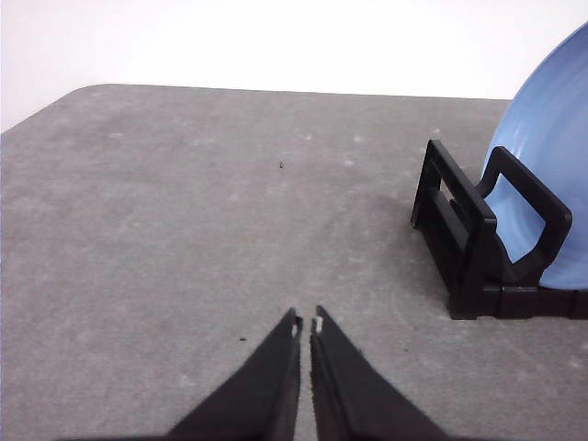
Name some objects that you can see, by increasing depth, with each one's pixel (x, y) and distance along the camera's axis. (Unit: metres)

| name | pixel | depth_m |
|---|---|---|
| black dish rack | [451, 213] | 0.307 |
| blue plate | [545, 126] | 0.344 |

